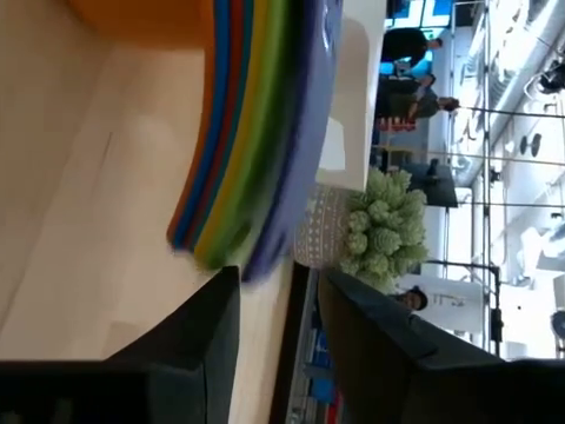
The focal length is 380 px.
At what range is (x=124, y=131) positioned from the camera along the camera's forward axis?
0.143 m

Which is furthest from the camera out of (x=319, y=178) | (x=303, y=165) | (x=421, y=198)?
(x=421, y=198)

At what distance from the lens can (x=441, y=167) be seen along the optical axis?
350.3cm

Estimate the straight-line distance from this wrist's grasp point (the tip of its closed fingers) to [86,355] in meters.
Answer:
0.083

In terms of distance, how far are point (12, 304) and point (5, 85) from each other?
0.199 ft

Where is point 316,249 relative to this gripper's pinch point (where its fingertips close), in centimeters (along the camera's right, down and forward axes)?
(3.4, 1.9, 29.7)

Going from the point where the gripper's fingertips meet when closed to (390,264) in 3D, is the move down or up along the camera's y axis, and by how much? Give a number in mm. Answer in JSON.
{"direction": "down", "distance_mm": 33}

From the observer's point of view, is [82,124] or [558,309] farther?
[558,309]

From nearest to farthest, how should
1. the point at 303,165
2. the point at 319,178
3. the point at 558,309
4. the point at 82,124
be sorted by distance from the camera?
the point at 303,165 < the point at 82,124 < the point at 319,178 < the point at 558,309

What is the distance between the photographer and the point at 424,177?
3446mm

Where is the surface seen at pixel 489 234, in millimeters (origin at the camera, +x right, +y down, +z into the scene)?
(1946, 218, 3780)

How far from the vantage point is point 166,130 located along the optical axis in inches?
6.81

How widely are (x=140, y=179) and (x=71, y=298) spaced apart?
5.6 cm

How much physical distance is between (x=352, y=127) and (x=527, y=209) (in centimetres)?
413.2

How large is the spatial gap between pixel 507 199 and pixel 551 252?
60.1cm

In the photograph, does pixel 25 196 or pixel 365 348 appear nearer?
pixel 365 348

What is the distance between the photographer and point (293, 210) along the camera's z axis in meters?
0.105

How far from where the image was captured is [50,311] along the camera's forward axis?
11.5cm

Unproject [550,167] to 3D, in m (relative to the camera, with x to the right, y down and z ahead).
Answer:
(2.428, -0.402, 3.683)

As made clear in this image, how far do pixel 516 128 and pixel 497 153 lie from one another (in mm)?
285

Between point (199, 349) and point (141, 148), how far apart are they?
0.116 m

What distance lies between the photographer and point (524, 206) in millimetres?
3723

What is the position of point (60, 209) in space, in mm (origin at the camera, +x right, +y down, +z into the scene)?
(-71, -1, 116)

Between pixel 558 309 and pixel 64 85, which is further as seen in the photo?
pixel 558 309

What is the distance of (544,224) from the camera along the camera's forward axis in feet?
11.985

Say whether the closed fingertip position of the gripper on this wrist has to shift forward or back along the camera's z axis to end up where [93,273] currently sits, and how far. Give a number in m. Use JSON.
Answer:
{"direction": "forward", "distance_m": 0.024}

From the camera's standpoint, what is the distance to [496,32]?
4.080 m
